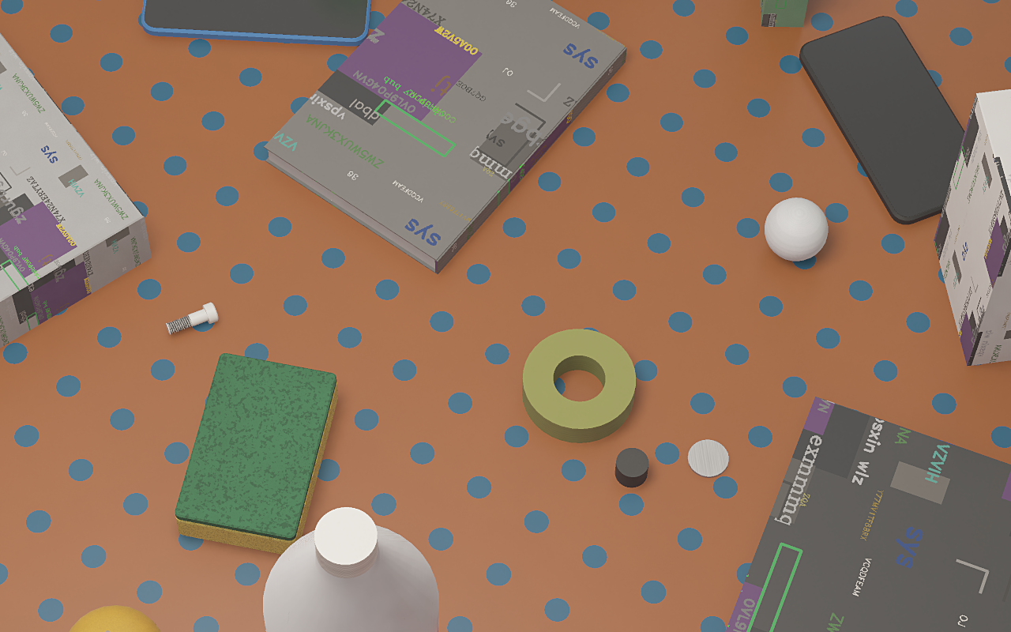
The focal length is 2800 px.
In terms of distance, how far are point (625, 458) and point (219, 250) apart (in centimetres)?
29.5

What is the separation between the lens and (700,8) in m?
1.863

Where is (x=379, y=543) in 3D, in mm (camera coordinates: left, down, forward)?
(61, 110, 1360)

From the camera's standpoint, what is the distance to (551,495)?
5.528 ft

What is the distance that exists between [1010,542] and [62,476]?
1.867 feet

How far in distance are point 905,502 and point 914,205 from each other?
211 millimetres

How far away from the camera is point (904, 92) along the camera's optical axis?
5.980 ft

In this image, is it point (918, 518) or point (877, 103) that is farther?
point (877, 103)

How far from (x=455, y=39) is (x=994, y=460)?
445 mm

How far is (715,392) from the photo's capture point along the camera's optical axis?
172.1 cm

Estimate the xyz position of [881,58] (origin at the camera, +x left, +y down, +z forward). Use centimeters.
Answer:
(-24.7, -16.9, 183.6)

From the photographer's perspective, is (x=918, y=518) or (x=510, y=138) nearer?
(x=918, y=518)

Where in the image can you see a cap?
(631, 468)

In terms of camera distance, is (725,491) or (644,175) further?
(644,175)

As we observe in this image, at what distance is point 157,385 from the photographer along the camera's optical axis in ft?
5.634

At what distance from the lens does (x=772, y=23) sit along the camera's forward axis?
6.078ft

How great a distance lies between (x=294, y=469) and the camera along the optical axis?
1659 mm

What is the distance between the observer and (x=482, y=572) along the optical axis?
1.660 metres
